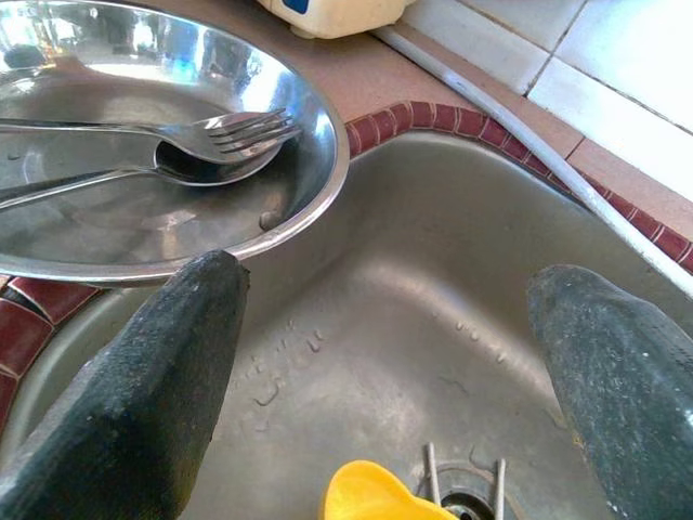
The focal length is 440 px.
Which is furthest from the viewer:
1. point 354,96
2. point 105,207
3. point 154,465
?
point 354,96

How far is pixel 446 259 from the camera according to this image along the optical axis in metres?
0.35

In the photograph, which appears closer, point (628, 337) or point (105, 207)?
point (628, 337)

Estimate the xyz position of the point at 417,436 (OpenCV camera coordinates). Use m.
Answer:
(0.055, 0.133, 0.316)

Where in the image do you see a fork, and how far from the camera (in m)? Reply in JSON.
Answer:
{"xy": [207, 129], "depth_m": 0.187}

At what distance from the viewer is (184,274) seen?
0.267 ft

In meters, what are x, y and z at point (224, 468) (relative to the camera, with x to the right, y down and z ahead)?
(-0.071, 0.130, 0.264)

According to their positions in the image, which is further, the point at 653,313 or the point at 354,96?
the point at 354,96

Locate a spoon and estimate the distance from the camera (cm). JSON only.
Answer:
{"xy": [218, 169], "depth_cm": 18.7}

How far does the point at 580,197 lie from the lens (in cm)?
28.4

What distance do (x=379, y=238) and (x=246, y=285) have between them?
0.845 ft

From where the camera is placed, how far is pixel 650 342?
65 mm

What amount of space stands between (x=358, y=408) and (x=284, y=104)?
0.707 feet

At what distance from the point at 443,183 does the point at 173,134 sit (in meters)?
0.20

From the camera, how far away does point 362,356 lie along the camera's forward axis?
1.119 feet

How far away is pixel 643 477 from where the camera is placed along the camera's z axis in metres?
0.06

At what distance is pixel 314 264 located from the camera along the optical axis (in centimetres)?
32.2

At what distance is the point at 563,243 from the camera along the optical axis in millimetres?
293

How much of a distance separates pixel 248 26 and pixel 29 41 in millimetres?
137
